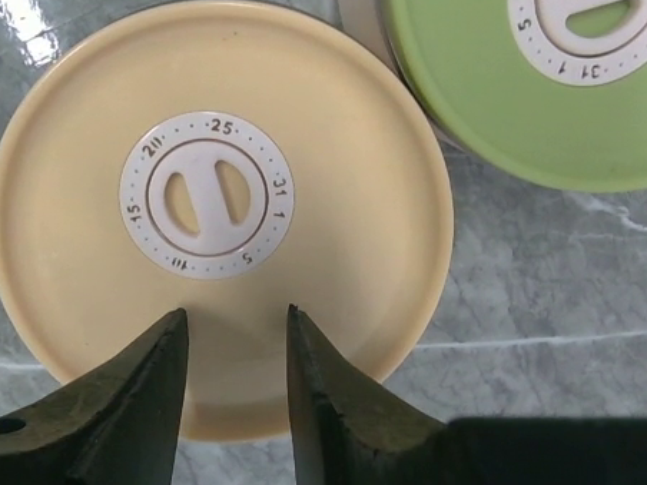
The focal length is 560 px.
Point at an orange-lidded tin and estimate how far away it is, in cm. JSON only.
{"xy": [216, 199], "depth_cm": 13.7}
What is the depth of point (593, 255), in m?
0.22
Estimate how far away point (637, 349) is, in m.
0.24
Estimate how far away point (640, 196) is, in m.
0.21
